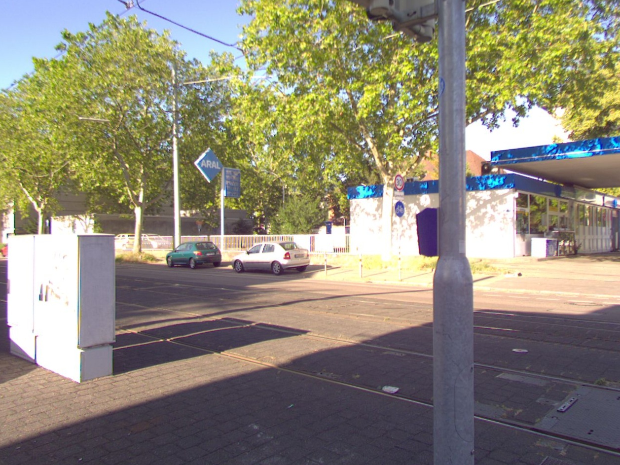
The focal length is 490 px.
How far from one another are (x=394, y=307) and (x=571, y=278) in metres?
10.1

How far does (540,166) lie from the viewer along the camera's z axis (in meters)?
23.6

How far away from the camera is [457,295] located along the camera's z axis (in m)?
12.7

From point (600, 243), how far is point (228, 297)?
32.8m

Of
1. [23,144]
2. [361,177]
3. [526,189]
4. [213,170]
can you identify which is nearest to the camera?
[526,189]

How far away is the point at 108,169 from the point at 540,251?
27963 millimetres

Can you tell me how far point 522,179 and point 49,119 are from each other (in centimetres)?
2515

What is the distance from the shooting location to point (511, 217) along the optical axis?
22.5 meters

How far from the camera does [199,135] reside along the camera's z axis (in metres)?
35.3

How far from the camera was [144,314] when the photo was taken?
9.12m

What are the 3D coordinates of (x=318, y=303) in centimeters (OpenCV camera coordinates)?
(19, 143, 1021)

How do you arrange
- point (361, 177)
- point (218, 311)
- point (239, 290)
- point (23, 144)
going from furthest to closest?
point (361, 177) > point (23, 144) > point (239, 290) > point (218, 311)

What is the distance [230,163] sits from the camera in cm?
3541

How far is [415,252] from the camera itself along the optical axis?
26.0m

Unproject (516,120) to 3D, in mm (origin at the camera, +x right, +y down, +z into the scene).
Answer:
(8660, -4555, 20431)

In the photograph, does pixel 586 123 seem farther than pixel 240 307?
Yes

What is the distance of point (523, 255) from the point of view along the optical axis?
2335 cm

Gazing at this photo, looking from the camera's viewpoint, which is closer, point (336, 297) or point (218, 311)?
point (218, 311)

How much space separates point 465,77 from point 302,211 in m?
32.5

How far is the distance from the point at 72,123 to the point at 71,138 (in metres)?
3.04

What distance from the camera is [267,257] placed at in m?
21.7

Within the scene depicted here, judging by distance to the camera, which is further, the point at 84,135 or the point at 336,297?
the point at 84,135

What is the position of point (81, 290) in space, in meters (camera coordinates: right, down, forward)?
(-2.17, 0.54, 4.72)
